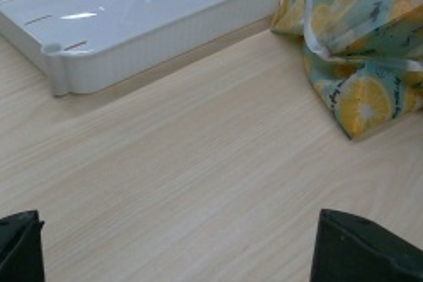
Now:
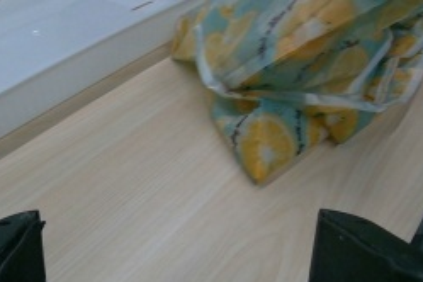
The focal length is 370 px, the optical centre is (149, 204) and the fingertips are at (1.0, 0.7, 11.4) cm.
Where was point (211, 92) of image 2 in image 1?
[312, 58]
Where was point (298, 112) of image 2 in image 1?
[397, 80]
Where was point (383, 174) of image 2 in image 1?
out of view
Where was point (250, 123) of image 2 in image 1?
[352, 82]
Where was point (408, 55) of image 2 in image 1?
out of view
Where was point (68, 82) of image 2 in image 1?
[184, 39]
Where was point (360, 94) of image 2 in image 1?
out of view
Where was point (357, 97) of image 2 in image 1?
out of view
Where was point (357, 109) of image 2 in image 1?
out of view
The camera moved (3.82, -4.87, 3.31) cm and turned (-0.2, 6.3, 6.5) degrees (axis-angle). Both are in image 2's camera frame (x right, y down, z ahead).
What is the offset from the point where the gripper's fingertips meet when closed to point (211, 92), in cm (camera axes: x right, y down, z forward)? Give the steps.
Same point in image 1: (312, 58)
Lens distortion: small
Without the rotation = (312, 58) rotated by (0.2, -6.3, -6.5) degrees = (249, 48)
Shift in y = 48 - 92 = -44 px
Pixels from centre = 48 - 204 = -156 px
Depth = (focal length × move down - pixels from centre × move ahead) / shift = (370 × (-4.87) - (-156) × 3.31) / (-44) = (-1801.9 - (-516.36)) / (-44) = -1285.54 / (-44) = 29.2 cm
Right of the camera = (x - centre x) × depth / focal length = (211 - 149) × 29.2 / 370 = 4.9 cm
Down from the camera = (y - centre y) × depth / focal length = (92 - 204) × 29.2 / 370 = -8.8 cm
From the fingertips = (right, down, depth) - fingertips = (4.9, -8.8, 29.2) - (1.0, 0.7, 11.4) = (3.9, -9.5, 17.8) cm
Between the fingers? no
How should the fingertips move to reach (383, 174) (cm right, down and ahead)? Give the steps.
Same point in image 1: out of view, so can't triangulate
Estimated depth ≈ 25.9 cm
Right of the camera = (x - centre x) × depth / focal length = (383 - 149) × 25.9 / 370 = 16.4 cm
Down from the camera = (y - centre y) × depth / focal length = (174 - 204) × 25.9 / 370 = -2.1 cm
From the fingertips = (right, down, depth) - fingertips = (16.4, -2.1, 25.9) - (1.0, 0.7, 11.4) = (15.4, -2.8, 14.5) cm
Between the fingers? no
